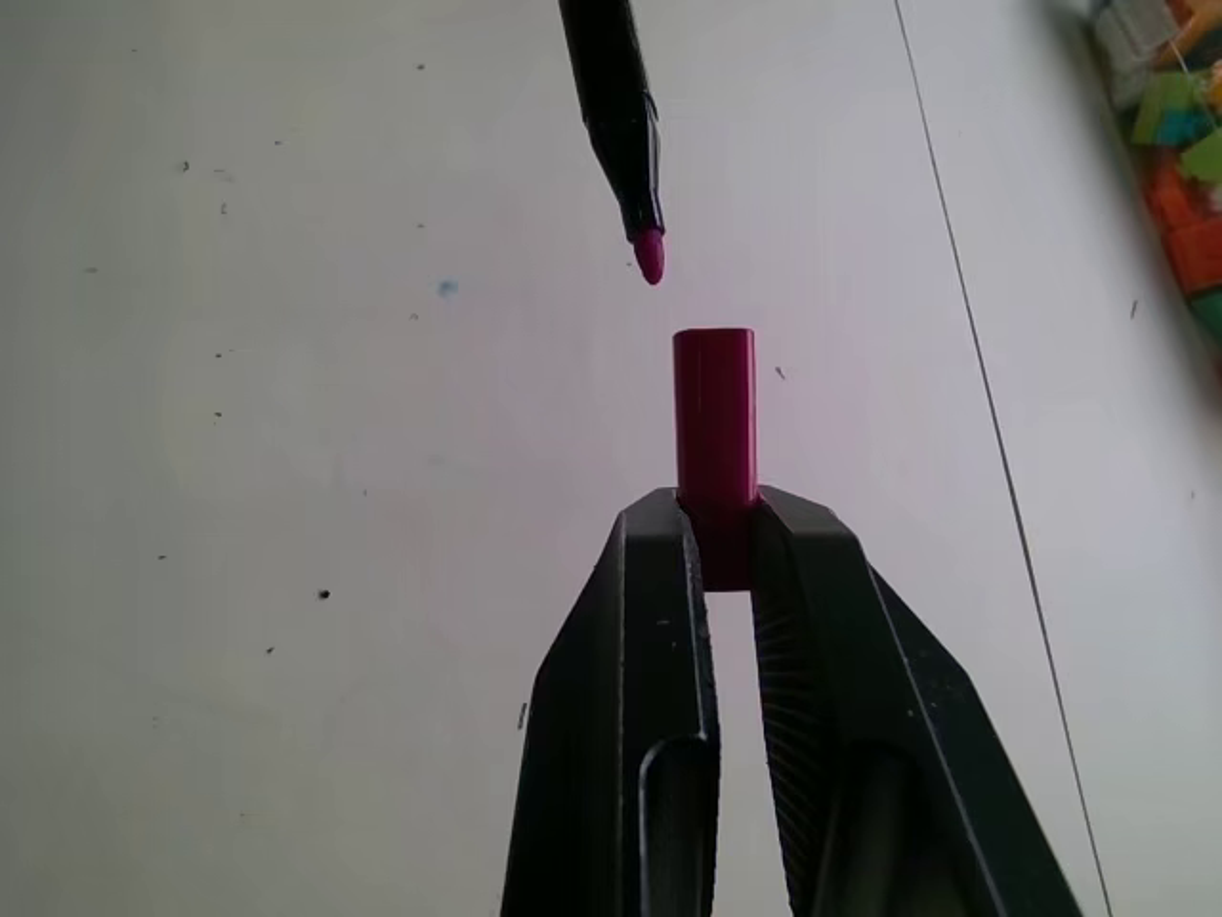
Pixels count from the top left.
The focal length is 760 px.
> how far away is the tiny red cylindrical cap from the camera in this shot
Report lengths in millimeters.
About 99 mm
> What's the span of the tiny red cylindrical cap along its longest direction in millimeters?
About 34 mm
